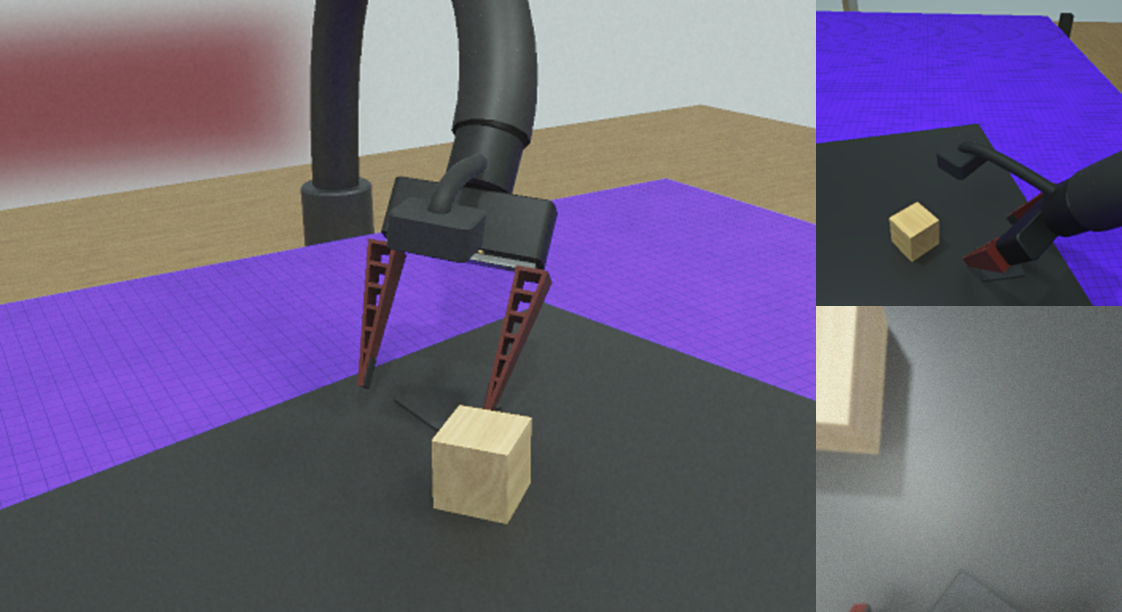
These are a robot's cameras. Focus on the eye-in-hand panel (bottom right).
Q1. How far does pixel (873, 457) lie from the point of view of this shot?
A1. I'd say 13.9 centimeters.

